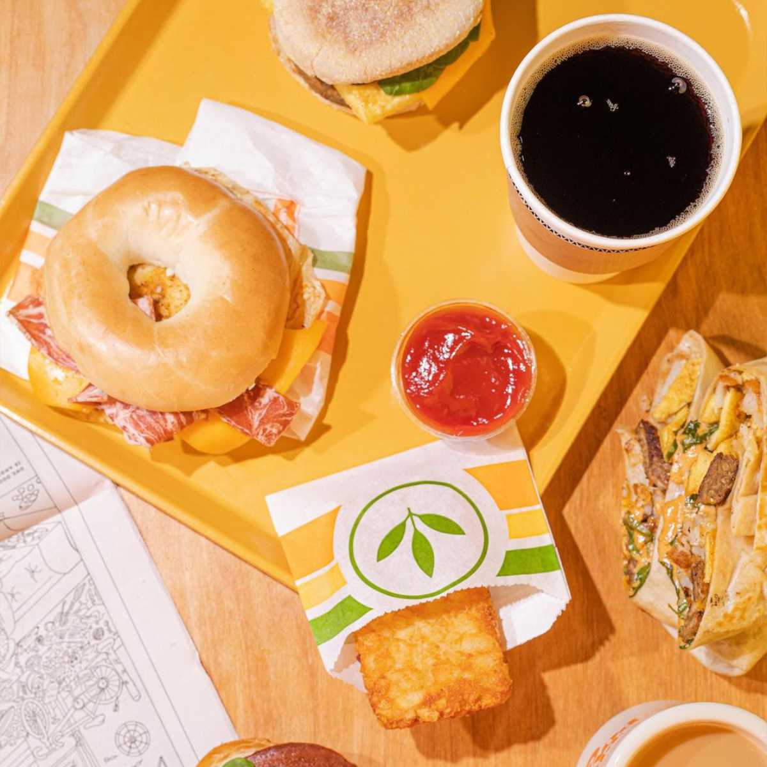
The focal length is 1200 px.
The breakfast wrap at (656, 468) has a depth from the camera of 53 cm.
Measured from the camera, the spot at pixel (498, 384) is 52 cm away.
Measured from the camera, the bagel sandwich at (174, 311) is 52 cm away.
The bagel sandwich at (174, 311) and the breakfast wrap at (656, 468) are 22 cm apart.
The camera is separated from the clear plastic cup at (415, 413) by 52 cm.
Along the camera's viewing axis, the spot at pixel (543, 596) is 53 cm out.
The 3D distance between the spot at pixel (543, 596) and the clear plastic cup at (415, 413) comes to 10 cm.
